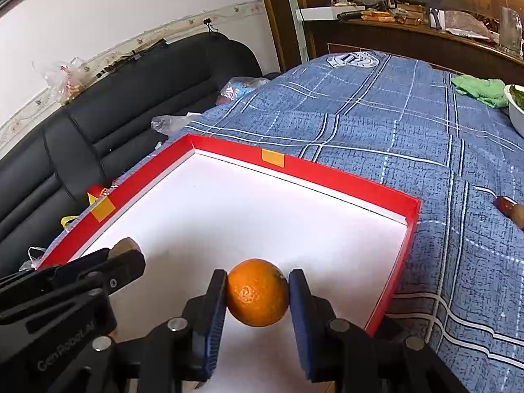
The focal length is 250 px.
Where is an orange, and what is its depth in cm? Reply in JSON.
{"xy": [258, 291], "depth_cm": 9.8}
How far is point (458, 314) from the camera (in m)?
0.111
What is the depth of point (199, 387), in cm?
11.9
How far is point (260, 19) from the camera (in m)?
1.172
